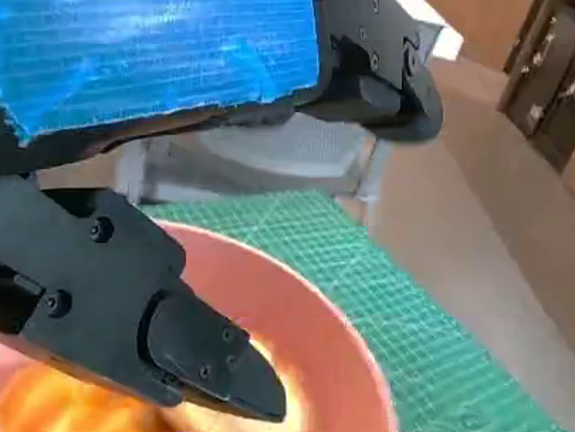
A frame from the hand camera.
As for the surface at [508, 218] and the surface at [195, 260], the farther away is the surface at [508, 218].
The range from the camera to the surface at [545, 49] is 3.16 meters.
The range from the camera to the surface at [313, 225] is 0.50 meters.
In terms of distance to the camera, between the surface at [145, 195] and the surface at [422, 344] the larger belongs to the surface at [145, 195].
The vector from the surface at [250, 171] to the surface at [422, 344] has a length of 0.85 meters.
The picture puts the surface at [250, 171] at a depth of 1.22 meters.
